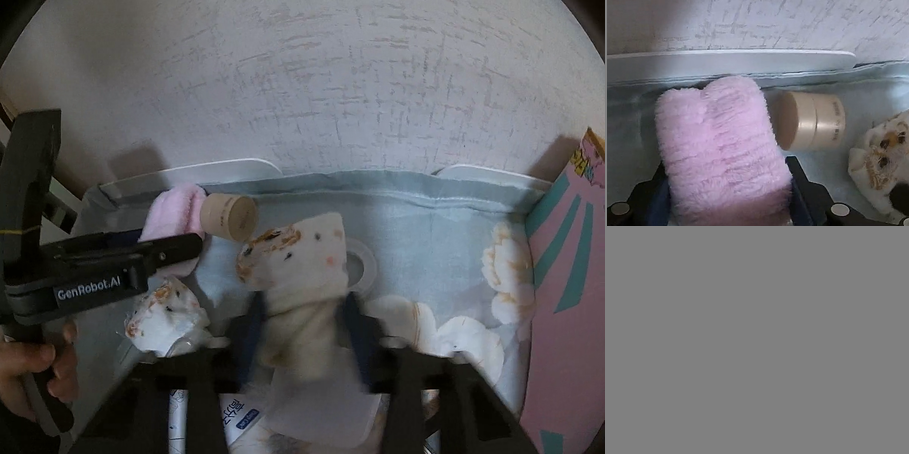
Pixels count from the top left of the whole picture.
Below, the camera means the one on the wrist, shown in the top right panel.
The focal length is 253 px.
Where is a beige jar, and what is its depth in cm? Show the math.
Location: (810, 121)
Endpoints: (804, 92), (811, 150)
Size in pixels = sqrt((811 - 804)**2 + (150 - 92)**2) = 58 px
Physical size ~ 3.3 cm
Distance = focal length * physical size / size in pixels = 253 * 3.3 / 58 = 14.4 cm
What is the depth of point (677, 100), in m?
0.109
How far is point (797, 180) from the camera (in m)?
0.096
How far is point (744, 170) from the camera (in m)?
0.098
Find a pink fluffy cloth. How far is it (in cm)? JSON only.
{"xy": [720, 162], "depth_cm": 9.9}
